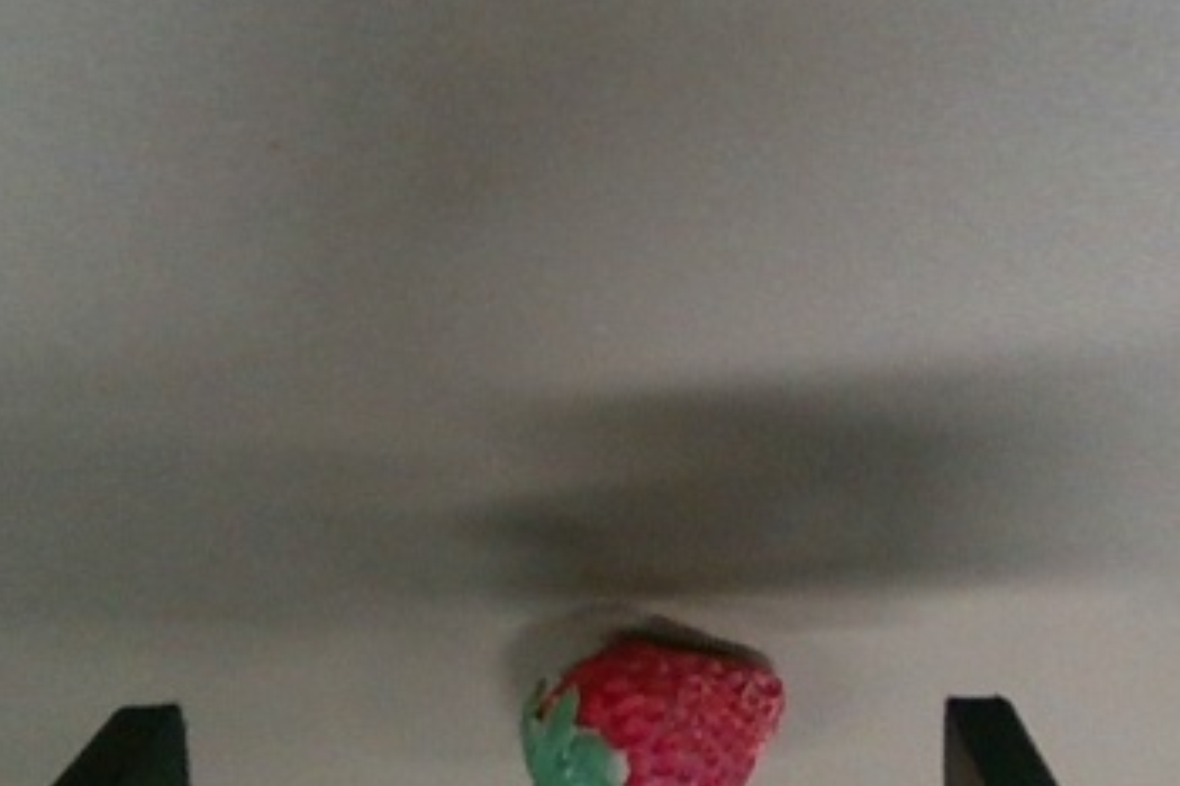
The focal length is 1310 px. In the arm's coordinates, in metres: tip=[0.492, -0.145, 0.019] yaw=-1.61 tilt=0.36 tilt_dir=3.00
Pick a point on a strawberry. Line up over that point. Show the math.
Strawberry: at (642, 740)
Going straight down, the gripper lands at: (584, 587)
Gap right in the picture ≈ 0.008 m
Gap up in the picture ≈ -0.007 m
Picture right, in the arm's axes = (cos(yaw), sin(yaw)) = (cos(-1.61), sin(-1.61)) = (-0.039, -0.999)
Picture up, in the arm's axes = (-sin(yaw), cos(yaw)) = (0.999, -0.039)
Move = gap right × picture right + gap up × picture up = 0.008 × (-0.039, -0.999) + (-0.007) × (0.999, -0.039) = (-0.007, -0.008) m
Goal = tip + move = (0.492, -0.145) + (-0.007, -0.008) = (0.485, -0.153) m
Distance to move = √((-0.007)² + (-0.008)²) = 0.011 m
Lined up to begin with (within 0.02 m)? 0.011 < 0.02, so yes
